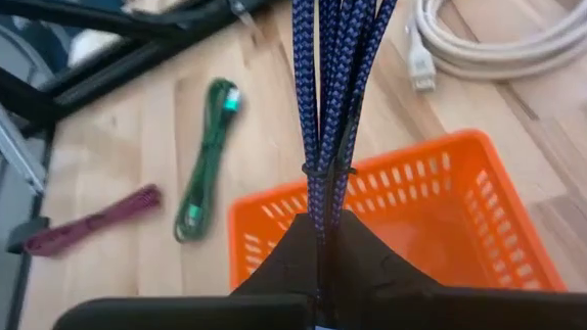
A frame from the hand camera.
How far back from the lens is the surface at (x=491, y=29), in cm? 26.2cm, roughly.
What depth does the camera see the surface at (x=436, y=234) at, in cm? That's 20.9cm.
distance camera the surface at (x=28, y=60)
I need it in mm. Looks like 1452mm.
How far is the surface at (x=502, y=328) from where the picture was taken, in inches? Roughly 1.4in.
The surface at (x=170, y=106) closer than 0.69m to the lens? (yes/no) yes
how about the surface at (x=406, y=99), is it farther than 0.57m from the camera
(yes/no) no
